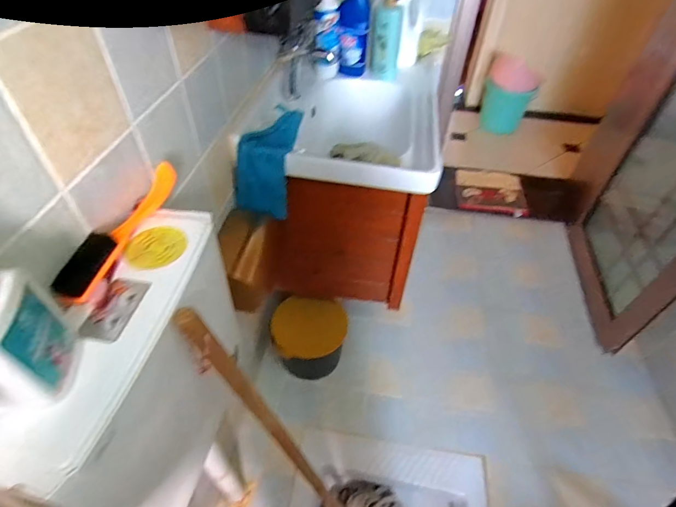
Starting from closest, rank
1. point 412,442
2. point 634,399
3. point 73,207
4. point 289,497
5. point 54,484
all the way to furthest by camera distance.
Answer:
point 54,484 < point 73,207 < point 289,497 < point 412,442 < point 634,399

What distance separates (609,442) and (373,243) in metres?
1.067

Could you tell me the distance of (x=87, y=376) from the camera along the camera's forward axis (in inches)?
14.95

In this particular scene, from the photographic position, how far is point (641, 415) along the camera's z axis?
4.453 feet

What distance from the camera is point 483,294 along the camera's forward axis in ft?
5.459

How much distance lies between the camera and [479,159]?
2.415 metres

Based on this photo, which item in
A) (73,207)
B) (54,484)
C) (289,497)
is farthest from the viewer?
(289,497)

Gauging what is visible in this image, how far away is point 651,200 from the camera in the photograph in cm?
146.6

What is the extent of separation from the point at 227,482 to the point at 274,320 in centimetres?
46.4

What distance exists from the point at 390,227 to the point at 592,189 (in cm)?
117.8

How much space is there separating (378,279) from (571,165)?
1.637 m

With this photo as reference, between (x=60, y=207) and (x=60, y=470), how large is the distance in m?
0.265

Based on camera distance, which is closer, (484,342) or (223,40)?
(223,40)

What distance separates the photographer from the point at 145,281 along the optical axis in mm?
469

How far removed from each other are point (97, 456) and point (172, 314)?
15.2 centimetres

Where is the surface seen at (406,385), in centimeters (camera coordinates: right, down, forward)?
(24.3, 46.7, 135.8)

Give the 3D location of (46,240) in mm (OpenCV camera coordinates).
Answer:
(-310, -14, 408)

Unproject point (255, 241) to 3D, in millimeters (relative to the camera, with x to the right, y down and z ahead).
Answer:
(-189, -27, 883)

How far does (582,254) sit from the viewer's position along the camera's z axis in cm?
167.4

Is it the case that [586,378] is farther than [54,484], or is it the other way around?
[586,378]

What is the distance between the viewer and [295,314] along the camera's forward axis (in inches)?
49.04

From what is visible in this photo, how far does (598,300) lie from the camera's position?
57.38 inches
